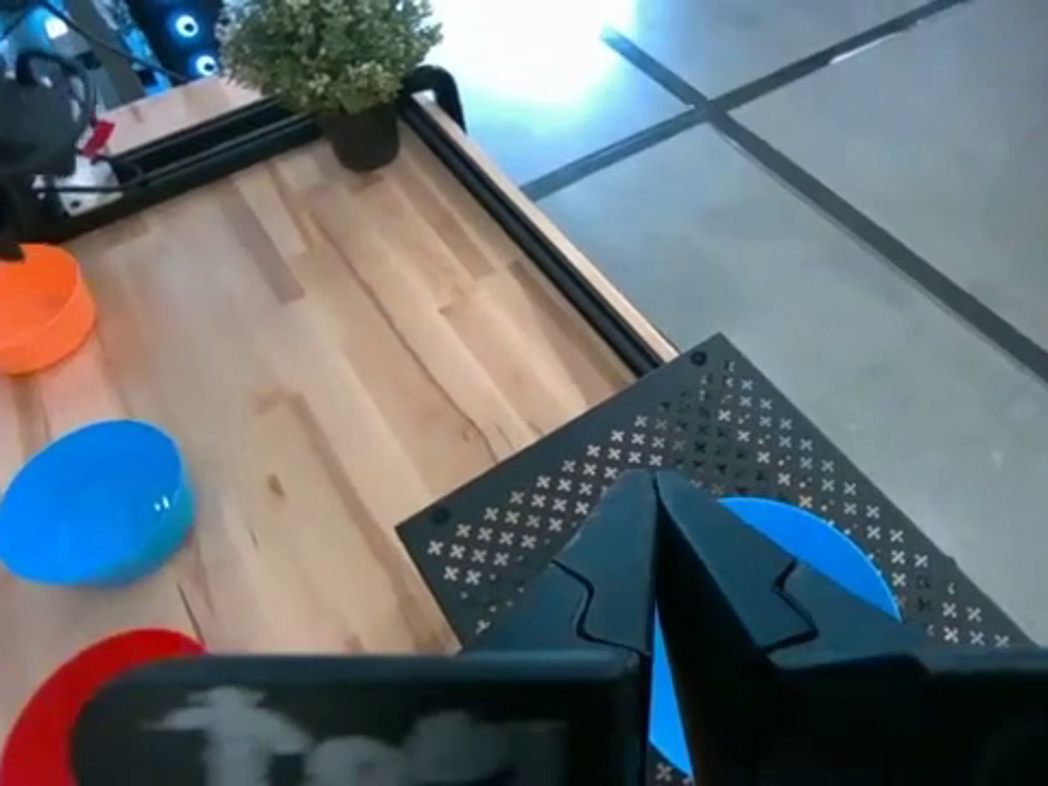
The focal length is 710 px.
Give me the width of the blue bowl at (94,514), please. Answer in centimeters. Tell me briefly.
12 centimeters wide.

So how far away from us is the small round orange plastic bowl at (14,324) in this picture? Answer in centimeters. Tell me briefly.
Looks like 60 centimeters.

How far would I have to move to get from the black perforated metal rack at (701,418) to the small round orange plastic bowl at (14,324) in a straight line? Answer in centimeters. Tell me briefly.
59 centimeters or so.

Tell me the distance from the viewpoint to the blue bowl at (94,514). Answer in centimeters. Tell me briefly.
Close to 51 centimeters.

